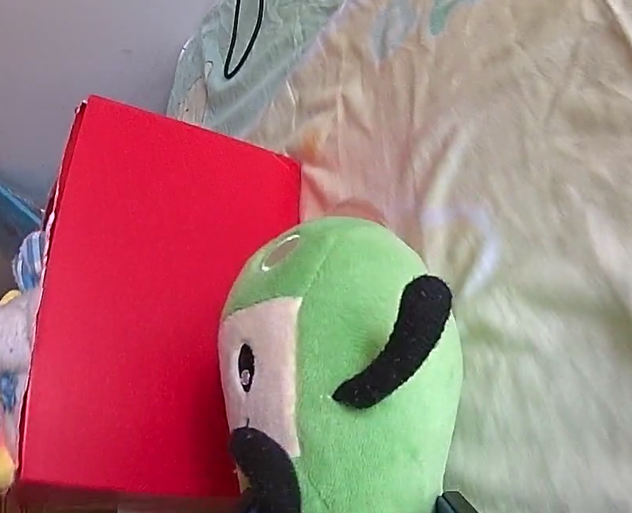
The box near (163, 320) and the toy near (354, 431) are 16 cm apart.
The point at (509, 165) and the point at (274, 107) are 24 cm apart.
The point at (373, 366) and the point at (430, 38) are 19 cm apart.
